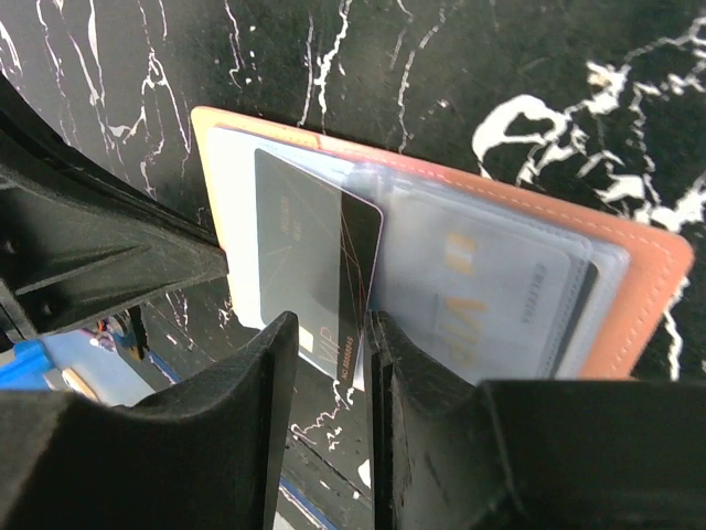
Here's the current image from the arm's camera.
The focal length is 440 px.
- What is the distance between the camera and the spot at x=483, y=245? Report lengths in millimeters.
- 111 mm
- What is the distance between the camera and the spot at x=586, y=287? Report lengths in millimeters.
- 100 mm
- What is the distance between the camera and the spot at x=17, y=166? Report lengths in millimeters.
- 142 mm
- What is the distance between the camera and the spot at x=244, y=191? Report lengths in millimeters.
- 159 mm
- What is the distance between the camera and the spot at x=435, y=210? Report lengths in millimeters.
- 116 mm
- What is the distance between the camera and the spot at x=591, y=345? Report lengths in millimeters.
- 106 mm
